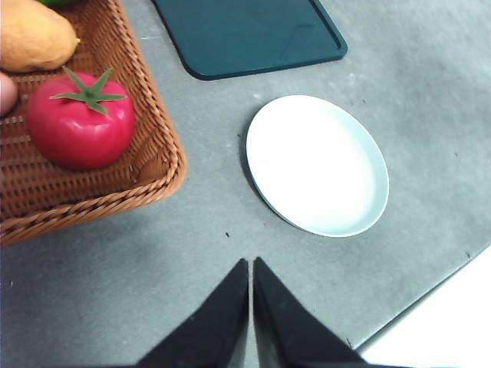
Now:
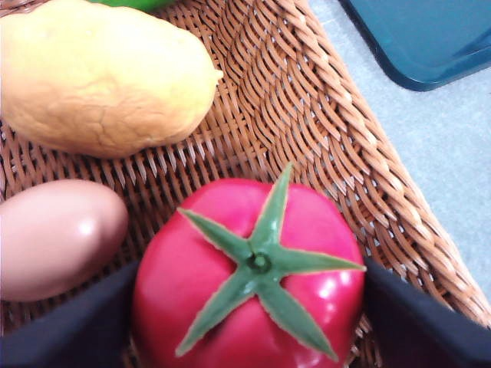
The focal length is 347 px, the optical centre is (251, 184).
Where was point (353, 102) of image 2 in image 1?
[137, 58]
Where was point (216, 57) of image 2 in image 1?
[85, 39]
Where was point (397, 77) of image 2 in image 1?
[189, 70]
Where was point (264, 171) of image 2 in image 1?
hidden
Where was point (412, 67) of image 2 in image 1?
[197, 67]
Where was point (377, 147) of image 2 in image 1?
[144, 76]
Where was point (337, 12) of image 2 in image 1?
[163, 33]
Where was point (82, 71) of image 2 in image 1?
[7, 20]
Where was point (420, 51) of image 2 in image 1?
[204, 60]
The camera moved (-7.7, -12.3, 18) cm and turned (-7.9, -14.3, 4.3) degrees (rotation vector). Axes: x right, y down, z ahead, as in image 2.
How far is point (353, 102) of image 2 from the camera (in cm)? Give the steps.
In image 1: (137, 58)
Lens distortion: small
With the camera's turn undone = (137, 58) rotated by (7.9, 14.3, -4.3) degrees = (213, 15)
Parallax in x = 213 - 353 = -140 px
Pixels from centre = 213 - 251 = -38 px
Depth = (focal length * move right - pixels from centre * move ahead) / parallax = (347 * (-7.7) - (-38) * 18) / (-140) = (-2671.9 - (-684)) / (-140) = -1987.9 / (-140) = 14.2 cm
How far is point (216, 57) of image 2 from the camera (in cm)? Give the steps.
In image 1: (85, 39)
Lens distortion: small
With the camera's turn undone = (85, 39) rotated by (7.9, 14.3, -4.3) degrees = (163, 5)
Parallax in x = 163 - 216 = -53 px
Pixels from centre = 163 - 251 = -88 px
Depth = (focal length * move right - pixels from centre * move ahead) / parallax = (347 * (-7.7) - (-88) * 18) / (-53) = (-2671.9 - (-1584)) / (-53) = -1087.9 / (-53) = 20.5 cm
